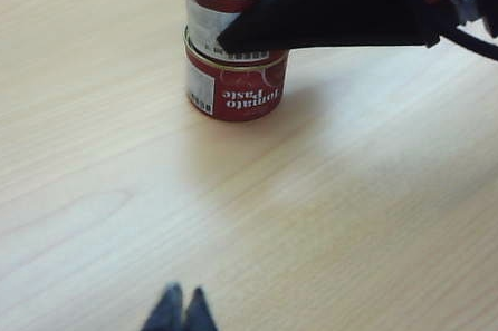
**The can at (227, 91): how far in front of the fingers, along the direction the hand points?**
15.1 centimeters

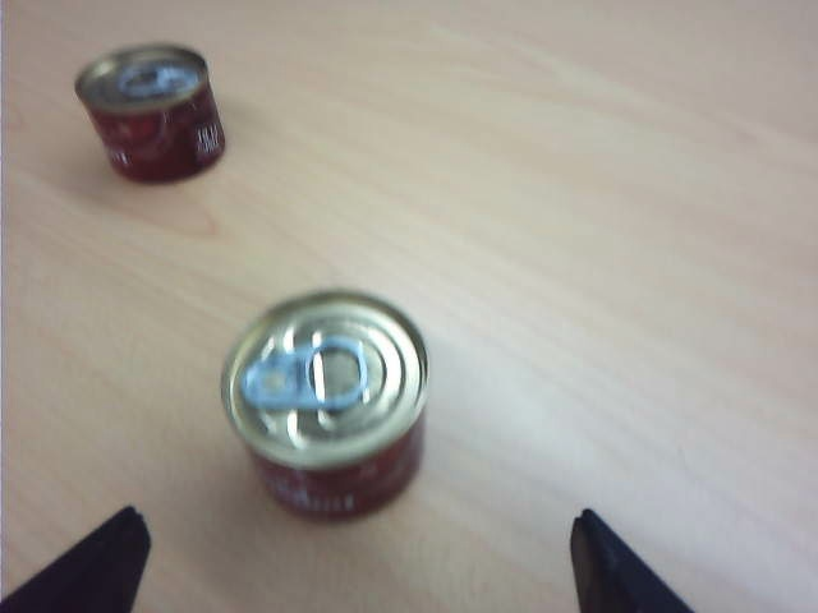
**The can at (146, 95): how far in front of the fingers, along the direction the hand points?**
18.9 centimeters

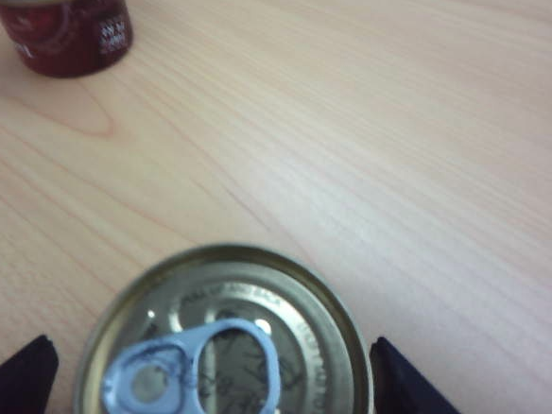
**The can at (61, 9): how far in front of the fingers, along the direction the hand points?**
11.7 centimeters

